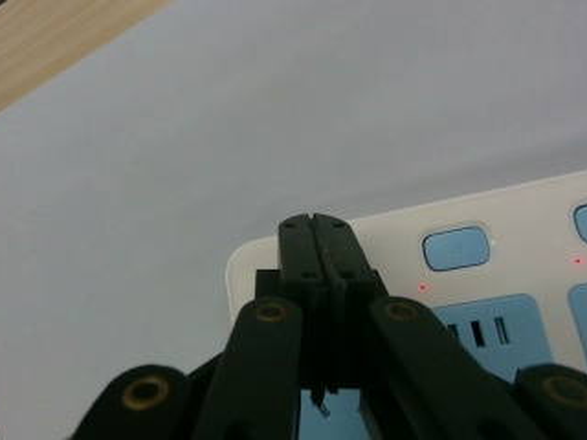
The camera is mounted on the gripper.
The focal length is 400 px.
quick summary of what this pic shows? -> A black two-jaw gripper is over the corner of a white power strip with blue switches and sockets, lying on a pale grey surface.
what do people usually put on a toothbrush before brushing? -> Toothpaste
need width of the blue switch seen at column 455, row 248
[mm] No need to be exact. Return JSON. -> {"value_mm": 12}
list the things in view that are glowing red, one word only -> Lights
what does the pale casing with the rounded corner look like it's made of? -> Hard plastic
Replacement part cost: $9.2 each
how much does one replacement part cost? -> One replacement part costs $9.2.
